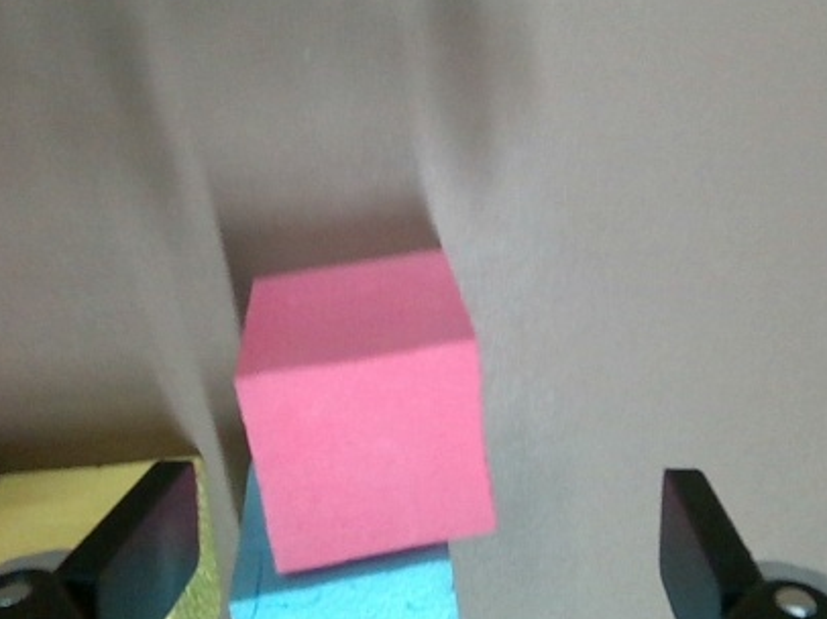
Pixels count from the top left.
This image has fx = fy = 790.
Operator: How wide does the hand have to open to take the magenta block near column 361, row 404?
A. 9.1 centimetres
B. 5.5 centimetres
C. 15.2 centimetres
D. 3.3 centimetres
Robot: B. 5.5 centimetres
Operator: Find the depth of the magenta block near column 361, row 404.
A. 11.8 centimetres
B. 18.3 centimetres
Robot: B. 18.3 centimetres
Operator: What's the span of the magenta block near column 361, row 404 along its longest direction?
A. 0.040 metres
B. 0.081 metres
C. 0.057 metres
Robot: B. 0.081 metres
